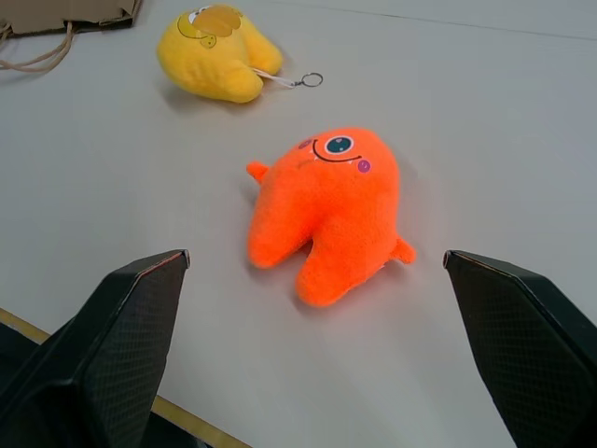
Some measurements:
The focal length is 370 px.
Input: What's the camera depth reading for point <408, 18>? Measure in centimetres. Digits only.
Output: 37.2
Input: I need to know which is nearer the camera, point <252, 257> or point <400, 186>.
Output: point <252, 257>
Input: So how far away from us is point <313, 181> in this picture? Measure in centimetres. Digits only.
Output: 20.8
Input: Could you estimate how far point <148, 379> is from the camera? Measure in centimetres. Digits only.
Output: 7.4
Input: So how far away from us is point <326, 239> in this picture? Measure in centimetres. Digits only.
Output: 20.8
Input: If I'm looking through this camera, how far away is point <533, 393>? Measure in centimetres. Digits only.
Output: 6.7
